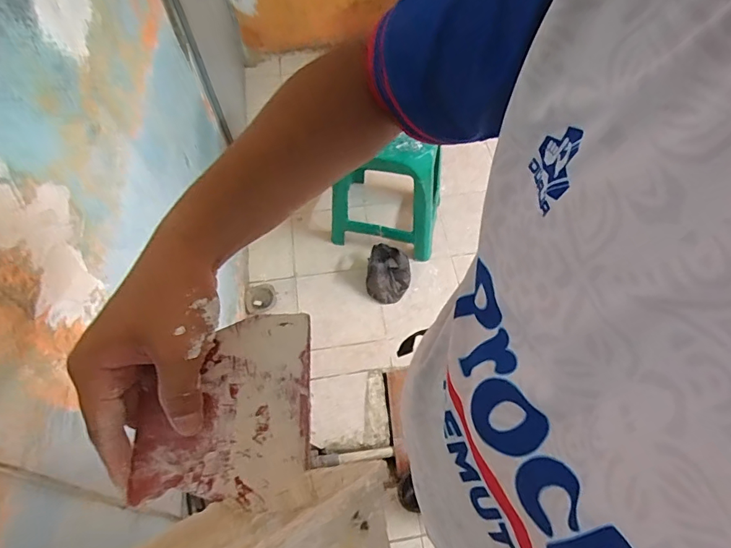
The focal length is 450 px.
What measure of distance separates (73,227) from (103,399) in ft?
1.755

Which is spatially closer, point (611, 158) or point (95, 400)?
point (611, 158)

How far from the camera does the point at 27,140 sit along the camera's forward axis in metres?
0.620

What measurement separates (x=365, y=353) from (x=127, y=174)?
2.974 feet

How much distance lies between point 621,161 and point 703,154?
3.3cm

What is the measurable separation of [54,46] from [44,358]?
48.3 centimetres

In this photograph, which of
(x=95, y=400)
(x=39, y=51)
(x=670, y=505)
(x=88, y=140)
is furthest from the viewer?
(x=88, y=140)

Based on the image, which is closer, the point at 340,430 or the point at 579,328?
the point at 579,328

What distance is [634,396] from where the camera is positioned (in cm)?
20.1

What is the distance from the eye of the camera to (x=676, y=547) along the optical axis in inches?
7.07

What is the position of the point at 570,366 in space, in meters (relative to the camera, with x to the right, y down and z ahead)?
(0.106, 0.048, 0.226)

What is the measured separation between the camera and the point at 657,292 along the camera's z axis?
17.5 centimetres

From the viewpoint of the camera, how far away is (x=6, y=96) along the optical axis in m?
0.589

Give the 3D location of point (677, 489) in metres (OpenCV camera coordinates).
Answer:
(0.127, 0.087, 0.177)

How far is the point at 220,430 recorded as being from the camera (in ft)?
0.966

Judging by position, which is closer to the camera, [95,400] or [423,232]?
[95,400]

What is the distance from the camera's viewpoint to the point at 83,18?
80.9 centimetres

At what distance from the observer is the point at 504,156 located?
271 mm

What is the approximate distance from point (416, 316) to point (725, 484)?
4.852ft

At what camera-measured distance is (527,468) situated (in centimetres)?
27.6

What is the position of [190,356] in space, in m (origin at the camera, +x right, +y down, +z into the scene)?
(-0.100, 0.047, 0.262)

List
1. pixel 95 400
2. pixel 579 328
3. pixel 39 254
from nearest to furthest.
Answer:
pixel 579 328, pixel 95 400, pixel 39 254

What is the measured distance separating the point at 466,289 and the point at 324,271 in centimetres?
134.0
